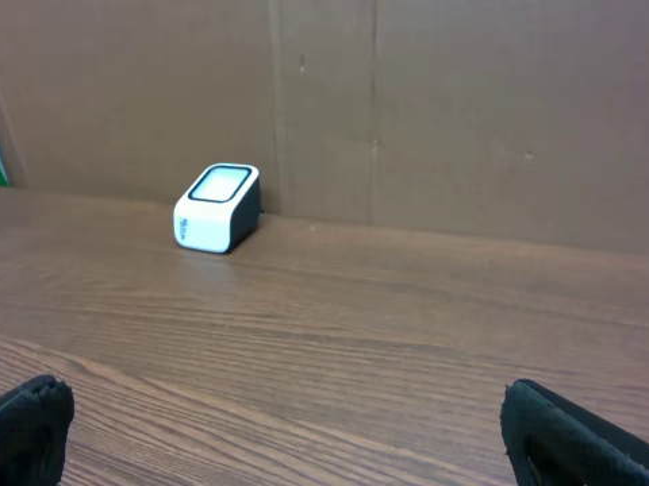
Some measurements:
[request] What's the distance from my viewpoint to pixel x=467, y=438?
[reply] 31.2 cm.
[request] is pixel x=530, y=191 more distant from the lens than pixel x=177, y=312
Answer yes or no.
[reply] Yes.
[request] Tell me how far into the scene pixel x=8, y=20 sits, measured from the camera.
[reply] 76.2 cm.
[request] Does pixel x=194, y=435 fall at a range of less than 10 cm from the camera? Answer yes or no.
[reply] No.
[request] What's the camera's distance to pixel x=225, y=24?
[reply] 61.0 cm.
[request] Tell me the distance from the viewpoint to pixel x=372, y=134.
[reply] 60.3 cm.
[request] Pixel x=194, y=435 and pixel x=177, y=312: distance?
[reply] 16.8 cm.
